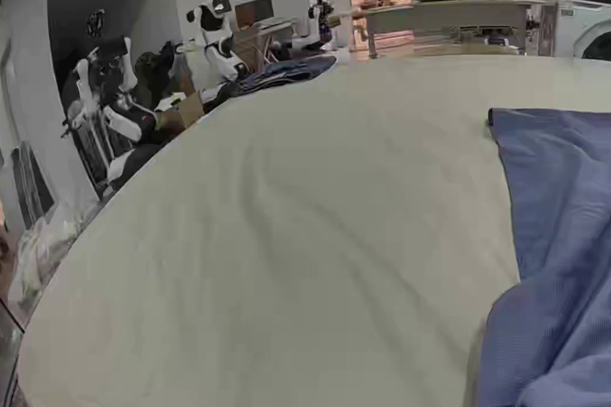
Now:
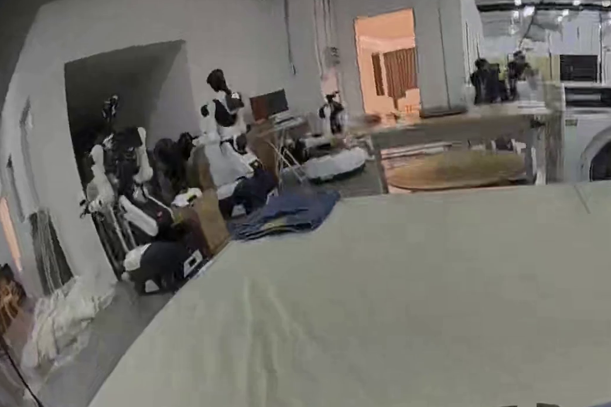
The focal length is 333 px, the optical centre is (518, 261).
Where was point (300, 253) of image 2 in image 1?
[298, 93]
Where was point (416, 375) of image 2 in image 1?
[412, 141]
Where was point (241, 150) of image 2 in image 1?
[226, 54]
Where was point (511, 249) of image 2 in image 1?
[504, 82]
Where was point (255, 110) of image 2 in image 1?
[240, 18]
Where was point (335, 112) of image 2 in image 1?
[325, 12]
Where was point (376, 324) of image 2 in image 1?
[374, 118]
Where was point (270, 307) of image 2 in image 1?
[269, 123]
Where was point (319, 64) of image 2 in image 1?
out of view
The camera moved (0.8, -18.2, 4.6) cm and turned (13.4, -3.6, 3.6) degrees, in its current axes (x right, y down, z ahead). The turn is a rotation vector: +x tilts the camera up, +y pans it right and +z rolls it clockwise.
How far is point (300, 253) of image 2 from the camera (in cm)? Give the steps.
Same point in image 1: (298, 93)
Lens distortion: too large to triangulate
Depth ≈ 63.6 cm
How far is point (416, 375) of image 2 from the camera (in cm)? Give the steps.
Same point in image 1: (412, 141)
Lens distortion: too large to triangulate
Depth ≈ 36.7 cm
